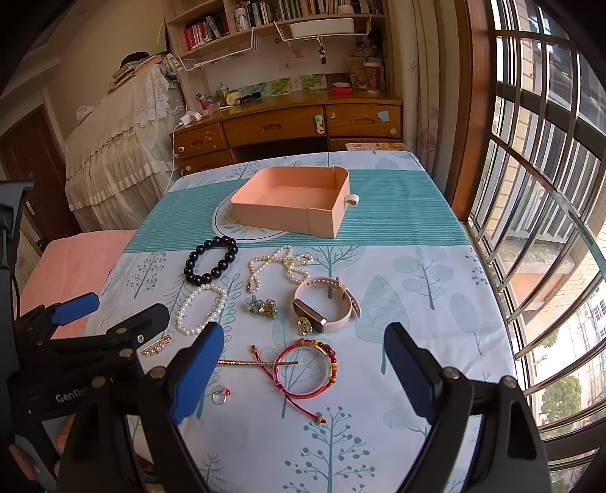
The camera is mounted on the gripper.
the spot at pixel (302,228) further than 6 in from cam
Yes
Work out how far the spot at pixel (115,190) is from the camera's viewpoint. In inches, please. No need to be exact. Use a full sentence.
Relative to the camera, the spot at pixel (115,190) sits at a depth of 45 in.
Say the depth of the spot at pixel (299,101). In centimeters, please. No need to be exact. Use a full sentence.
In this image, the depth of the spot at pixel (299,101) is roughly 86 cm.
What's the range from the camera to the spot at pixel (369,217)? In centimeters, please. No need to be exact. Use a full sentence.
The camera is separated from the spot at pixel (369,217) by 35 cm.
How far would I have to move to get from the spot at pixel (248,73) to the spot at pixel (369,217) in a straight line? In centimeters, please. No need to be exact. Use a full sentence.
Between the spot at pixel (248,73) and the spot at pixel (369,217), the distance is 145 cm.
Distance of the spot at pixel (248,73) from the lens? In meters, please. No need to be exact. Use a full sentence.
Along the camera's viewing axis, the spot at pixel (248,73) is 1.11 m out.
